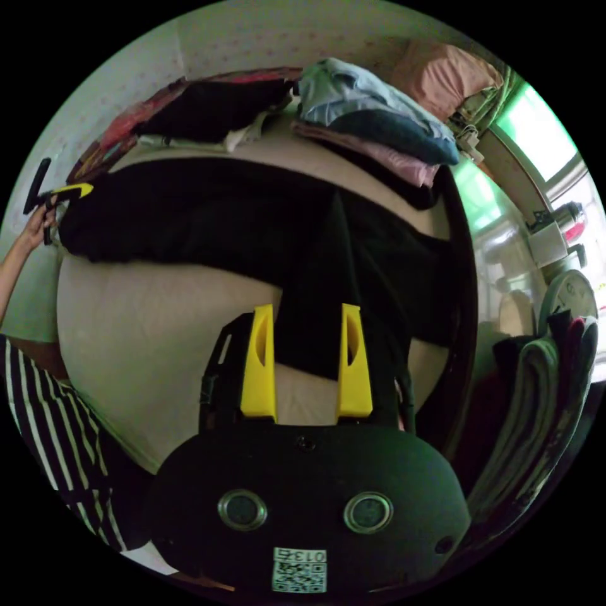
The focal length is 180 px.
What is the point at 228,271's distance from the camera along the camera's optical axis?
0.768ft

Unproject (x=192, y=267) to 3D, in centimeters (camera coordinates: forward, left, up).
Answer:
(23.1, 16.9, 6.1)

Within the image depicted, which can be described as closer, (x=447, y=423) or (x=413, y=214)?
(x=447, y=423)

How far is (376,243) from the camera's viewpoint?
9.85 inches

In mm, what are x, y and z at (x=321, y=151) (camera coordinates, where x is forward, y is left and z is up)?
(290, -34, 334)

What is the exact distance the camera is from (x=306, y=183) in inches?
10.20

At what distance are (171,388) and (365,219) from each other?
39.3 cm

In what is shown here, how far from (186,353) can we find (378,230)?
34.0cm

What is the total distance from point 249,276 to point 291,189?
6.47 inches

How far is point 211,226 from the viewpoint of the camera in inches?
9.36

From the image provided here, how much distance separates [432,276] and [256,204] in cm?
31.2

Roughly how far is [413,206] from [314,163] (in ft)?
0.692

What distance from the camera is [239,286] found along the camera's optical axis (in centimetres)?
23.1

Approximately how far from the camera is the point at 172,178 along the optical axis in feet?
0.815

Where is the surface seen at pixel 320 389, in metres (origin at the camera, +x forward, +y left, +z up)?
(0.216, -0.019, -0.105)

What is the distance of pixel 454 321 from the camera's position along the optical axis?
0.774ft

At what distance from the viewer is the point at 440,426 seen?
18.6cm

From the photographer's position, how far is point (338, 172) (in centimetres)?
28.0

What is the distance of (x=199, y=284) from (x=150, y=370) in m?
0.157

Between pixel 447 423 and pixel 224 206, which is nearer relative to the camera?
pixel 447 423
